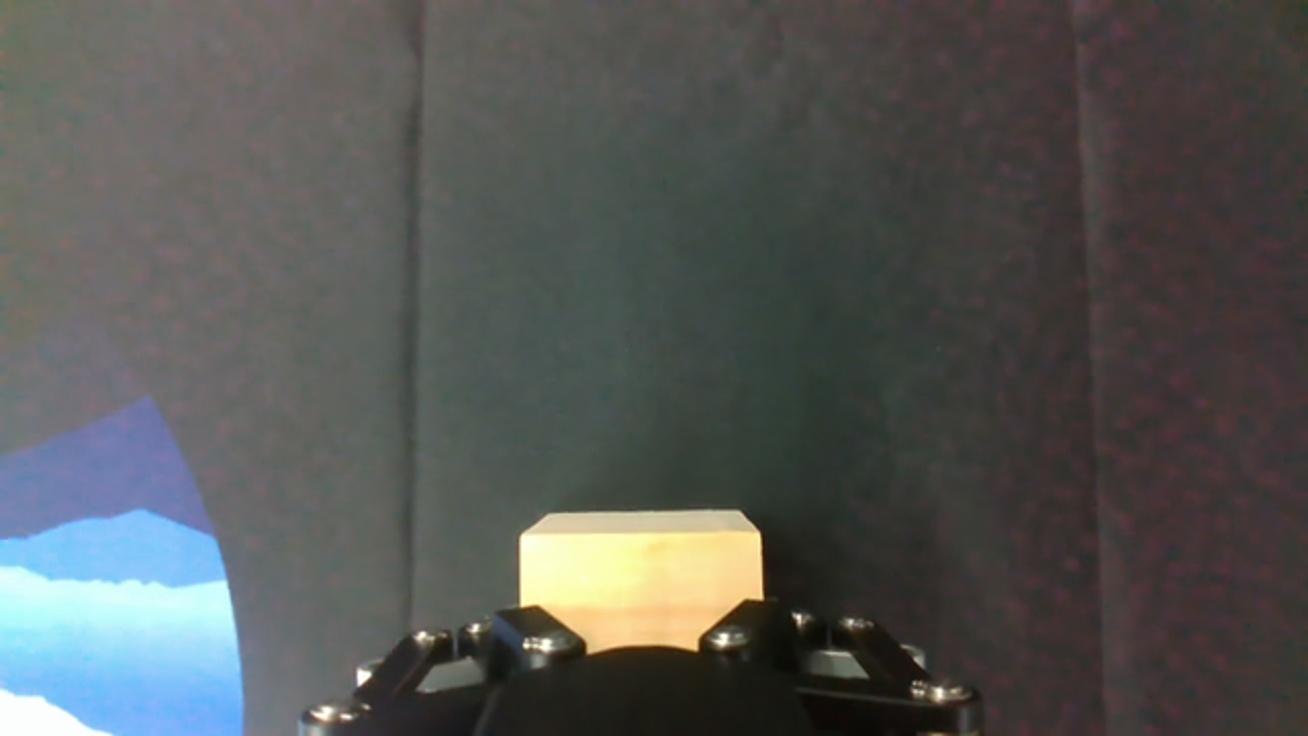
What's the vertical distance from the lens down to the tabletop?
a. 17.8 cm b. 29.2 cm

b. 29.2 cm

